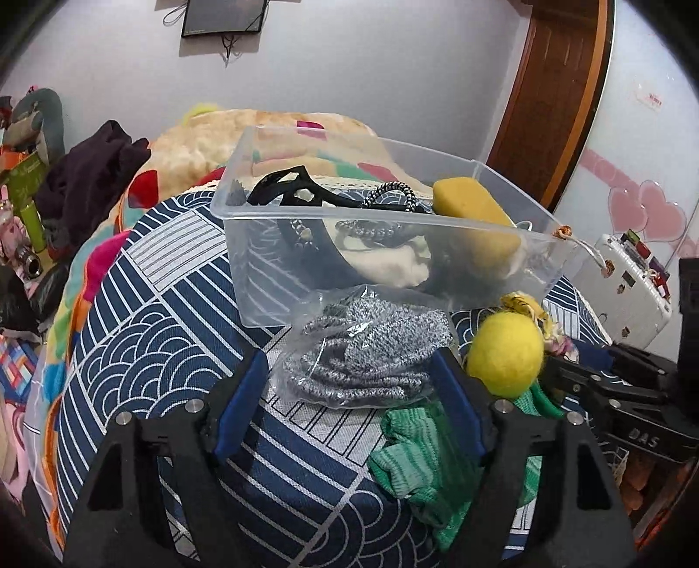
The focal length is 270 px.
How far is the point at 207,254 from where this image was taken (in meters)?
0.166

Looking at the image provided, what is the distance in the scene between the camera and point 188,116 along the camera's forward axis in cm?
100.1

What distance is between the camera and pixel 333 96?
49.38 inches

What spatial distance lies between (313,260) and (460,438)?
3.45 inches

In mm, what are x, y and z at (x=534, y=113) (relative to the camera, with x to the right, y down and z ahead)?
(1379, -1265, 1359)

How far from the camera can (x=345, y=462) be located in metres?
0.096

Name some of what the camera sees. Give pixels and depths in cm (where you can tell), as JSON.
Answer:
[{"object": "white case", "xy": [629, 288]}, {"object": "yellow sponge", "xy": [472, 206], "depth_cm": 15.6}, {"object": "rumpled quilt", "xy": [192, 148], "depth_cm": 48.8}, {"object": "clear plastic bin", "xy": [261, 280]}, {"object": "yellow felt ball", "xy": [504, 354], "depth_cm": 10.4}, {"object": "green cloth", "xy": [414, 445], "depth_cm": 9.3}]

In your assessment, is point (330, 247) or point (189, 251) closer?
point (330, 247)

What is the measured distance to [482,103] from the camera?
5.153ft

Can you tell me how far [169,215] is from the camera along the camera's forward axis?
19.5 cm

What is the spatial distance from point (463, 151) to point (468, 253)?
7.266 ft

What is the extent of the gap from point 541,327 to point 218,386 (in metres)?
0.158

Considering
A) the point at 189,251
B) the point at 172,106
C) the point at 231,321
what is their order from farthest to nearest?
the point at 172,106, the point at 189,251, the point at 231,321

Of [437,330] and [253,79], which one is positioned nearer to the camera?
[437,330]

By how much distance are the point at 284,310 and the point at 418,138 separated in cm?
190.7

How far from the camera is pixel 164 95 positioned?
33.42 inches

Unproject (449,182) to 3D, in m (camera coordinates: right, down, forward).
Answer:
(0.067, -0.068, 0.165)

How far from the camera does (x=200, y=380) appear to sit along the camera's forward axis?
0.107 meters
